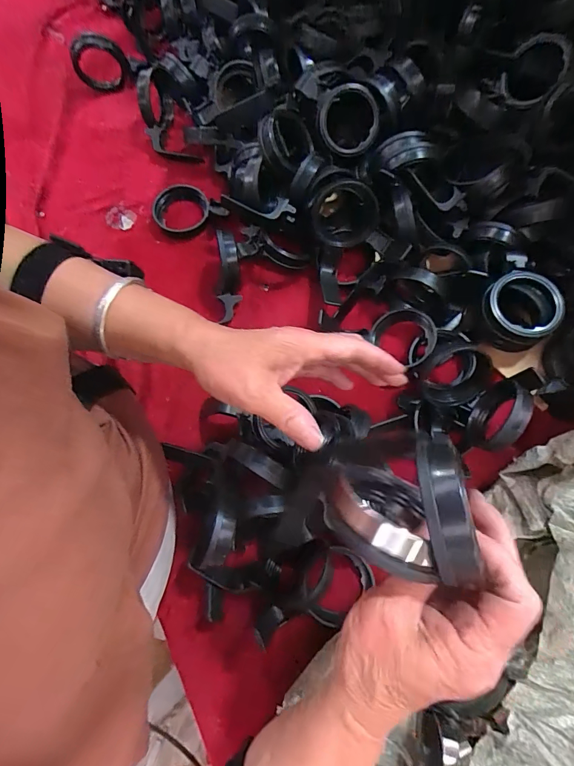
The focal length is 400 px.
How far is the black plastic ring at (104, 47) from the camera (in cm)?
58.0
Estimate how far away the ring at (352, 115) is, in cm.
45.3
